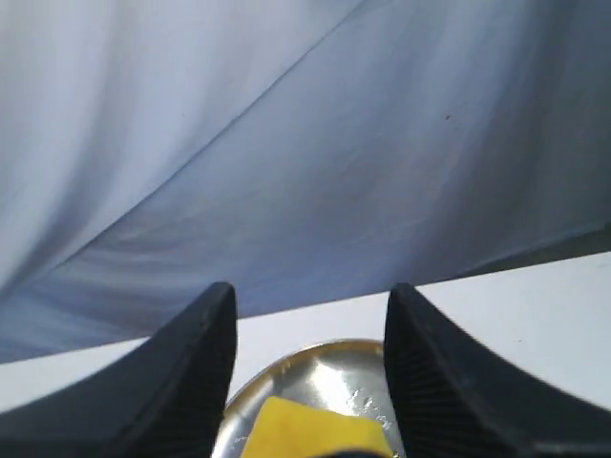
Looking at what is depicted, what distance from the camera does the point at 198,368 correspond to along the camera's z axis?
79mm

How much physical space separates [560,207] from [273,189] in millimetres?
683

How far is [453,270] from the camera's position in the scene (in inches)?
48.74

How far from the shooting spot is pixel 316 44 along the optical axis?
0.882 meters

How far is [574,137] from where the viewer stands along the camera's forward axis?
3.351ft

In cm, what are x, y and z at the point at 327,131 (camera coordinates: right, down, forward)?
(5.0, -16.6, 98.9)

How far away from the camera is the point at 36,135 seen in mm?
970

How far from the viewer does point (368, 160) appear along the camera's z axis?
3.391 ft

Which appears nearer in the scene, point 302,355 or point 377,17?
point 302,355

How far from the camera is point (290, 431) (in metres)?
0.367

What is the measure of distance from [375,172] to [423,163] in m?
0.106

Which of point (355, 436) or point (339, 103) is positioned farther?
point (339, 103)

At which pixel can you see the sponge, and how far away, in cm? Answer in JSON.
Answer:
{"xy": [315, 427], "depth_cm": 36.2}

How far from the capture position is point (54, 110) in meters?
0.939

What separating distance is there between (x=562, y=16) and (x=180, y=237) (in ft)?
3.042

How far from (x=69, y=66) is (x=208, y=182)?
34.9 centimetres

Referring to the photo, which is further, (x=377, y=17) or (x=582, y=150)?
(x=582, y=150)

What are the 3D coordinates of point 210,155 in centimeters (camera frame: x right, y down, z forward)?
(-20.2, -11.8, 101.5)
